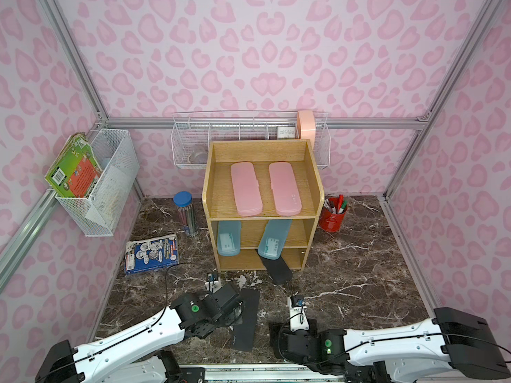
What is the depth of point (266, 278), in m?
0.97
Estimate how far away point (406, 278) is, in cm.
96.0
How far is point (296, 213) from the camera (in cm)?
73.8
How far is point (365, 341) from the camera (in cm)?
51.7
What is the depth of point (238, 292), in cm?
59.5
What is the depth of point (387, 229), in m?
1.11
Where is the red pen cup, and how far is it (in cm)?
(332, 214), 103.3 cm
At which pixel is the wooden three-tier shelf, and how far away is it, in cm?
(263, 200), 77.7 cm
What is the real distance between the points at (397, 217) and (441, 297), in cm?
39.8
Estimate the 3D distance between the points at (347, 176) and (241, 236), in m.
0.63
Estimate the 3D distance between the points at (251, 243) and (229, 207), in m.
0.16
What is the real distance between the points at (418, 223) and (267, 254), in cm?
70.5
